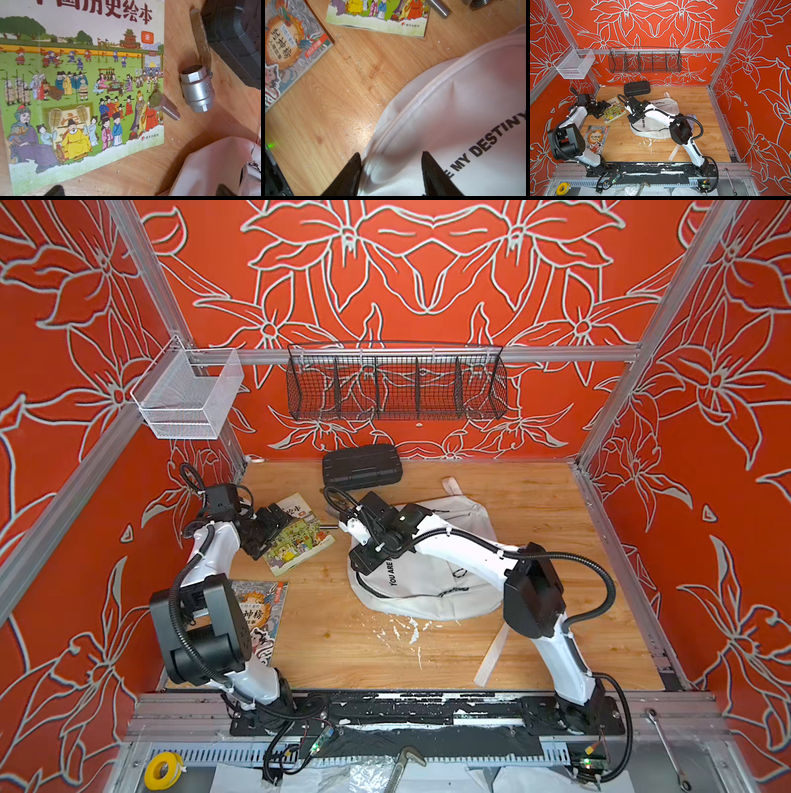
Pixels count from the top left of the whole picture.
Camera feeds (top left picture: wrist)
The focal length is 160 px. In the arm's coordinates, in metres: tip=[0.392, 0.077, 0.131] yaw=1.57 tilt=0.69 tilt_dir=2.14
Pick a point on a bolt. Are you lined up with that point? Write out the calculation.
Bolt: pixel (166, 106)
Spot straight below the gripper: (80, 139)
Error right in the image ≈ 0.123 m
Error up in the image ≈ 0.025 m
Image right, in the arm's axes = (cos(yaw), sin(yaw)) = (cos(1.57), sin(1.57)) = (0.001, 1.000)
Image up, in the arm's axes = (-sin(yaw), cos(yaw)) = (-1.000, 0.001)
Move = error right × image right + error up × image up = 0.123 × (0.001, 1.000) + 0.025 × (-1.000, 0.001) = (-0.025, 0.123) m
Goal = tip + move = (0.392, 0.077) + (-0.025, 0.123) = (0.367, 0.200) m
Distance to move = √((-0.025)² + 0.123²) = 0.126 m
Lined up (within 0.02 m)? 0.126 ≥ 0.02, so no
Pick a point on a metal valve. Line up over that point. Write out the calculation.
Metal valve: pixel (197, 88)
Spot straight below the gripper: (80, 139)
Error right in the image ≈ 0.160 m
Error up in the image ≈ 0.049 m
Image right, in the arm's axes = (cos(yaw), sin(yaw)) = (cos(1.57), sin(1.57)) = (0.001, 1.000)
Image up, in the arm's axes = (-sin(yaw), cos(yaw)) = (-1.000, 0.001)
Move = error right × image right + error up × image up = 0.160 × (0.001, 1.000) + 0.049 × (-1.000, 0.001) = (-0.049, 0.160) m
Goal = tip + move = (0.392, 0.077) + (-0.049, 0.160) = (0.343, 0.237) m
Distance to move = √((-0.049)² + 0.160²) = 0.167 m
Already lined up (within 0.02 m)? 0.167 ≥ 0.02, so no
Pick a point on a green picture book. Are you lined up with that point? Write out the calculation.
Green picture book: pixel (78, 73)
Spot straight below the gripper: (80, 139)
Error right in the image ≈ -0.001 m
Error up in the image ≈ 0.068 m
Image right, in the arm's axes = (cos(yaw), sin(yaw)) = (cos(1.57), sin(1.57)) = (0.001, 1.000)
Image up, in the arm's axes = (-sin(yaw), cos(yaw)) = (-1.000, 0.001)
Move = error right × image right + error up × image up = -0.001 × (0.001, 1.000) + 0.068 × (-1.000, 0.001) = (-0.068, -0.001) m
Goal = tip + move = (0.392, 0.077) + (-0.068, -0.001) = (0.324, 0.076) m
Distance to move = √((-0.068)² + (-0.001)²) = 0.068 m
Lined up (within 0.02 m)? 0.068 ≥ 0.02, so no
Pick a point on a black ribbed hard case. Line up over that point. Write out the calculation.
Black ribbed hard case: pixel (247, 22)
Spot straight below the gripper: (80, 139)
Error right in the image ≈ 0.224 m
Error up in the image ≈ 0.139 m
Image right, in the arm's axes = (cos(yaw), sin(yaw)) = (cos(1.57), sin(1.57)) = (0.001, 1.000)
Image up, in the arm's axes = (-sin(yaw), cos(yaw)) = (-1.000, 0.001)
Move = error right × image right + error up × image up = 0.224 × (0.001, 1.000) + 0.139 × (-1.000, 0.001) = (-0.139, 0.224) m
Goal = tip + move = (0.392, 0.077) + (-0.139, 0.224) = (0.253, 0.301) m
Distance to move = √((-0.139)² + 0.224²) = 0.264 m
Already lined up (within 0.02 m)? 0.264 ≥ 0.02, so no
